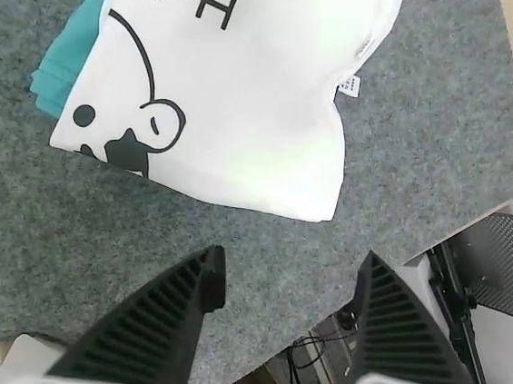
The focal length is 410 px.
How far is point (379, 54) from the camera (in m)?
0.312
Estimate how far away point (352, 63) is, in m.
0.224
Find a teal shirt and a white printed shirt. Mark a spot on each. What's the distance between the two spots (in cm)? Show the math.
Teal shirt: at (58, 64), depth ≈ 20.9 cm
White printed shirt: at (244, 92), depth ≈ 20.7 cm
Difference across the image ≈ 9.6 cm
Depth difference = 20.9 - 20.7 = 0.2 cm
Straight-line distance = √(difference across the image² + depth difference²) = √(9.6² + 0.2²) = 9.6 cm
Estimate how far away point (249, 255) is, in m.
0.283
